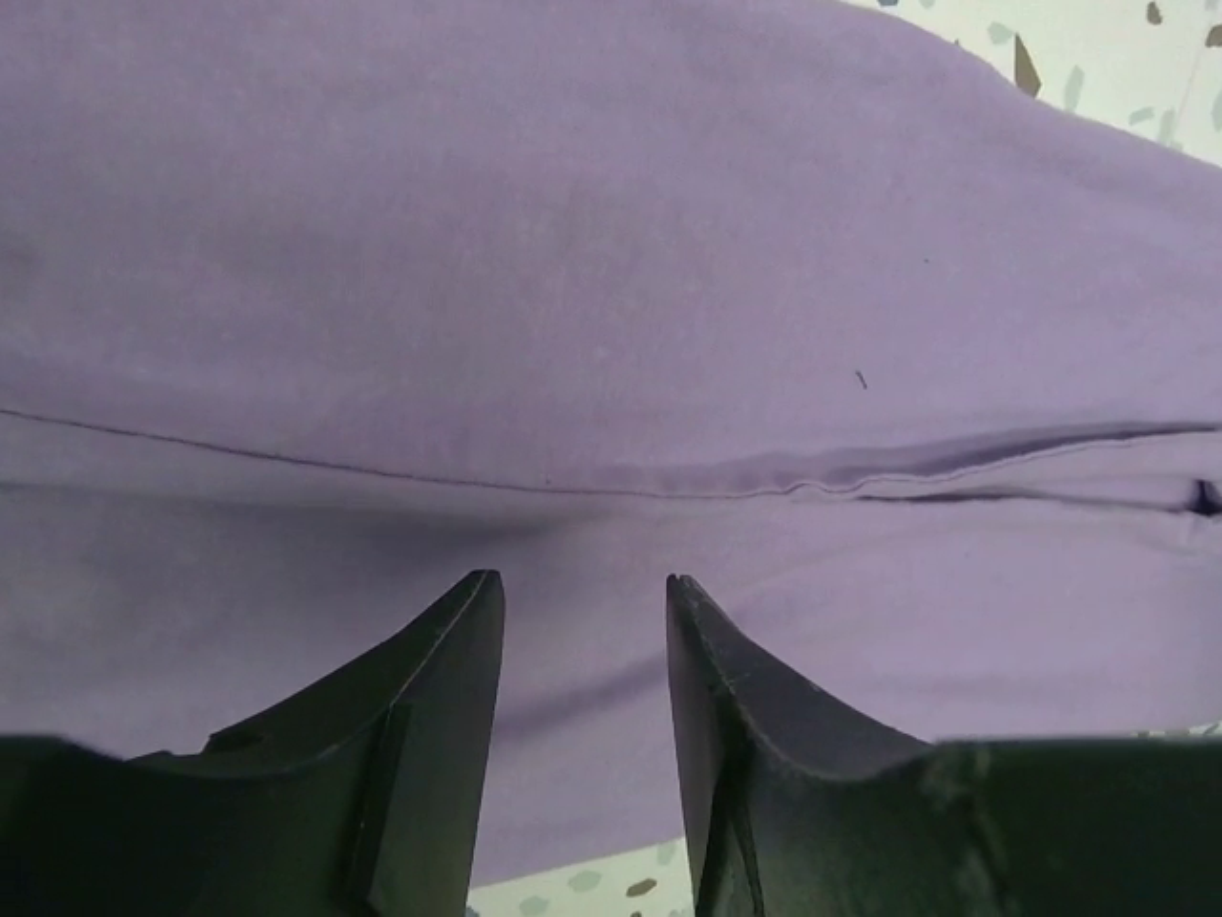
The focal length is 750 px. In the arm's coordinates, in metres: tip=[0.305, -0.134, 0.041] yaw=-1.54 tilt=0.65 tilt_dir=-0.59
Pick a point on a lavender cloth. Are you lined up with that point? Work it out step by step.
Lavender cloth: at (583, 297)
Spot straight below the gripper: (533, 530)
Gap right in the picture: about 0.013 m
Gap up in the picture: about 0.054 m
Picture right, in the arm's axes = (cos(yaw), sin(yaw)) = (cos(-1.54), sin(-1.54)) = (0.031, -1.000)
Picture up, in the arm's axes = (-sin(yaw), cos(yaw)) = (1.000, 0.031)
Move = gap right * picture right + gap up * picture up = 0.013 * (0.031, -1.000) + 0.054 * (1.000, 0.031) = (0.054, -0.011) m
New position = tip + move = (0.305, -0.134) + (0.054, -0.011) = (0.359, -0.145) m
Distance to move = sqrt(0.054^2 + (-0.011)^2) = 0.055 m
Lined up (within 0.02 m)? 0.055 >= 0.02, so no
